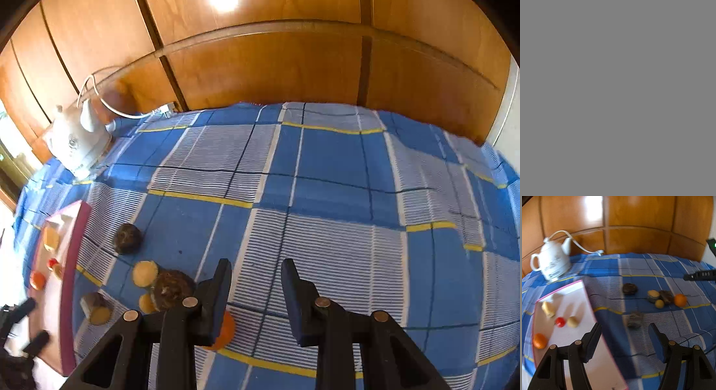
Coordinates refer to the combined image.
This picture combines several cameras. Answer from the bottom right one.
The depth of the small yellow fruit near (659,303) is 9 in.
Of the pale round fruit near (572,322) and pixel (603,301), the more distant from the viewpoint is pixel (603,301).
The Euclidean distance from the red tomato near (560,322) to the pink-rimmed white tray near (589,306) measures 3 in.
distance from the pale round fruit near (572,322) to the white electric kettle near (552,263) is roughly 11 in
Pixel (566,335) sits 7 in from the camera.
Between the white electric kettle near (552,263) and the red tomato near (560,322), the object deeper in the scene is the white electric kettle.
